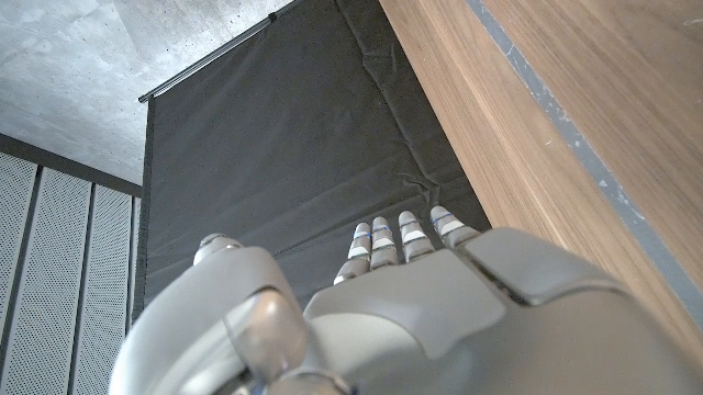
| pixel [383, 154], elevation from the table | 13.9 centimeters |
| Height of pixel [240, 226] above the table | 52.8 centimeters |
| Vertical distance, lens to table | 18.3 centimeters |
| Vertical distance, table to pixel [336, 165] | 25.1 centimeters |
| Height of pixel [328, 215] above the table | 30.0 centimeters |
